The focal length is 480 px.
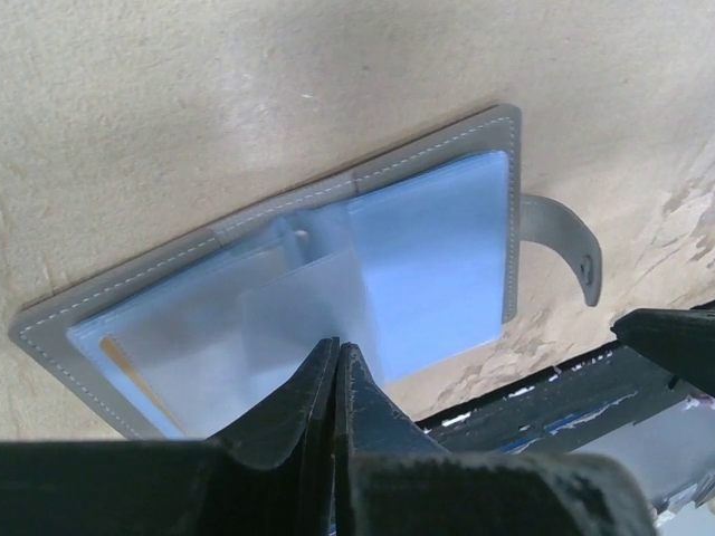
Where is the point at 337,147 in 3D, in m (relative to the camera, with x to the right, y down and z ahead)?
(-0.006, -0.035, 0.139)

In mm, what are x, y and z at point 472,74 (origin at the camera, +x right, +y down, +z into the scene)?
(34, -58, 143)

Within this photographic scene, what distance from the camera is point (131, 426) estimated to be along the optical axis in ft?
0.537

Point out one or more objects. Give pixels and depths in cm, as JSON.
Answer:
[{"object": "credit card", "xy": [124, 370], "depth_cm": 14.5}]

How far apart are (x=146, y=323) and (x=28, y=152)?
0.054 meters

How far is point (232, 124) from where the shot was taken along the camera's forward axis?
0.122 metres

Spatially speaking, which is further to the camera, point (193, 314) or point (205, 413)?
point (205, 413)

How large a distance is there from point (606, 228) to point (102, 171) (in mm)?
207

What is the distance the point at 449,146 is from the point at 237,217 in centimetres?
6.9

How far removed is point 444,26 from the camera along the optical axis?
0.427 ft

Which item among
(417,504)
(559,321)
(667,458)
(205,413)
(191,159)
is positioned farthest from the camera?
(667,458)

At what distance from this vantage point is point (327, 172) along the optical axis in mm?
143

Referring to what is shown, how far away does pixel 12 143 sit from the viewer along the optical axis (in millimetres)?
105

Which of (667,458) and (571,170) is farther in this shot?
(667,458)

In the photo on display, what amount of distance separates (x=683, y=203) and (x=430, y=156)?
0.549ft

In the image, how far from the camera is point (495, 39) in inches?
5.48

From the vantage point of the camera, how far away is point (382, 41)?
4.96 inches

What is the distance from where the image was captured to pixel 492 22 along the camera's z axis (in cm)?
13.6
